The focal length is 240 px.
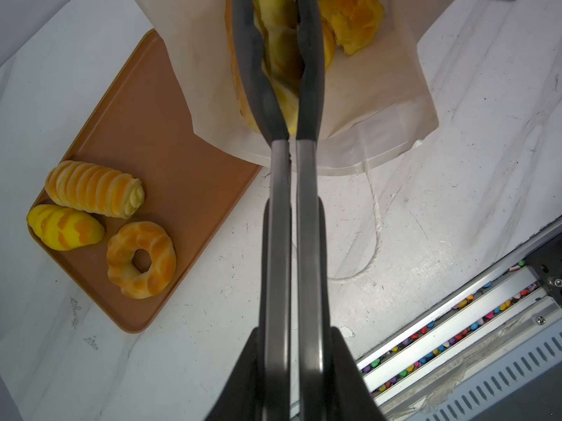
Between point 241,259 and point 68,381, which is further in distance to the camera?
point 68,381

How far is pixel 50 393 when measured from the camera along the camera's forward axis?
41.5 cm

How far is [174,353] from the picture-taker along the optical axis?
37.5 cm

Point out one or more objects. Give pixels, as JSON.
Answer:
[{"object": "paper bag", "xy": [367, 109]}, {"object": "ridged loaf", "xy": [281, 73]}]

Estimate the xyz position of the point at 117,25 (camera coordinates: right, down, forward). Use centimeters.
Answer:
(-26.8, -28.6, 40.4)

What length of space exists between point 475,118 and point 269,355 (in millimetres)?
386

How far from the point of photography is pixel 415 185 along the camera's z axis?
1.026 feet

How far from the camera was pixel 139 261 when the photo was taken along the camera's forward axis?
0.38 meters

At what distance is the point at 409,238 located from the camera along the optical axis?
0.31m

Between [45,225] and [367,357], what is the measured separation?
497 mm

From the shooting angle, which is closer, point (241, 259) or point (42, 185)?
point (241, 259)

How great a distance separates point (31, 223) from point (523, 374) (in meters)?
0.72

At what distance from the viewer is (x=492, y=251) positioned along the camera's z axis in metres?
0.29

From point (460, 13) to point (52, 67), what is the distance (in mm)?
648

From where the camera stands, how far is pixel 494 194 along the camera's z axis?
0.29m

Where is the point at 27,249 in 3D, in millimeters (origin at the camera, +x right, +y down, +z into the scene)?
(-426, 62, 429)

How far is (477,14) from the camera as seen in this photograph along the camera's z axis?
0.989 feet

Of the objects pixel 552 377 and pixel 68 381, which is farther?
pixel 68 381
